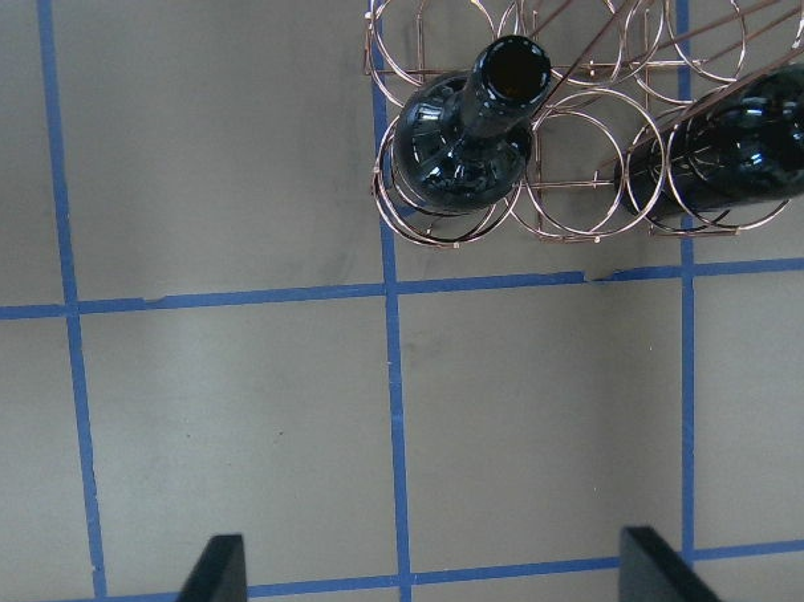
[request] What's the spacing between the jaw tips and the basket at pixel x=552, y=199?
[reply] around 37cm
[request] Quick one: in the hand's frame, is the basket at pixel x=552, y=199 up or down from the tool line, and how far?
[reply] up by 12cm
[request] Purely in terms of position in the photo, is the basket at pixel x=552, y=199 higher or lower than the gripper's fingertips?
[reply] higher
